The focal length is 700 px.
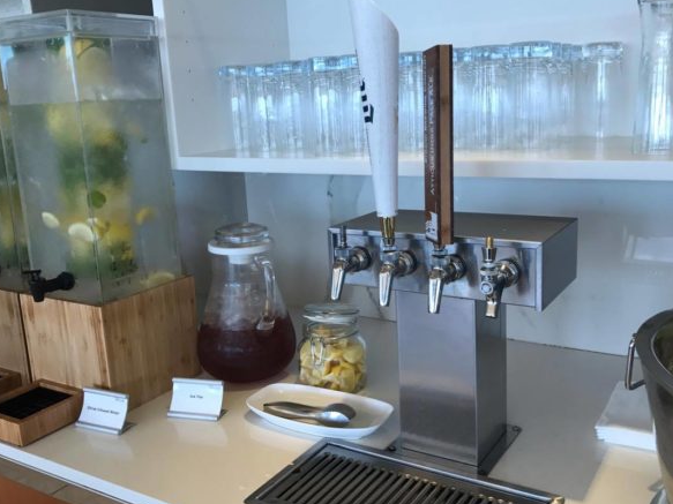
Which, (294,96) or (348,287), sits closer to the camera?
(294,96)

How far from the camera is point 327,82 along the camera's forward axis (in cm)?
128

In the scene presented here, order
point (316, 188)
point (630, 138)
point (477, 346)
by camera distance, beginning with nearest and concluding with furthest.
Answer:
point (477, 346), point (630, 138), point (316, 188)

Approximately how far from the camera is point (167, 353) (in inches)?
54.6

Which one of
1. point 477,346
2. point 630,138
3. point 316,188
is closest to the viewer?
point 477,346

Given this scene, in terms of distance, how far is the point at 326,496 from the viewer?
99 centimetres

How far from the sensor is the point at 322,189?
5.53 ft

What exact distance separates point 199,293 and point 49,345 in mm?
396

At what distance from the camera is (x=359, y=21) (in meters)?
0.86

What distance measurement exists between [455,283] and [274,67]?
61cm

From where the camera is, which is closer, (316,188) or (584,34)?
(584,34)

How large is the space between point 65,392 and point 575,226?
95cm

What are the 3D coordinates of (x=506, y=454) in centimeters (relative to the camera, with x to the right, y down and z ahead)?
(26, 31, 107)

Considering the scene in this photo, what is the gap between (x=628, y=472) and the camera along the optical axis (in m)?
1.00

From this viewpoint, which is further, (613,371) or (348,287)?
(348,287)

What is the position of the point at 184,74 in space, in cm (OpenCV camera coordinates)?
(-30, -35, 138)

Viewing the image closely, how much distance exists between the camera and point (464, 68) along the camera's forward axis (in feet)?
3.75

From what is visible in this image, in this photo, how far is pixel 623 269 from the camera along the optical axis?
1.33 metres

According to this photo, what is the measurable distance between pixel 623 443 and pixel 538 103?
55 centimetres

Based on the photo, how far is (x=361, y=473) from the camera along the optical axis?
1050 mm

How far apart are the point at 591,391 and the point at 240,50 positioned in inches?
39.4

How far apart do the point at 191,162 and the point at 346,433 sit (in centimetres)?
61

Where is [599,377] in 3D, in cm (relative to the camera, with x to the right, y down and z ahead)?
(50, 24, 130)
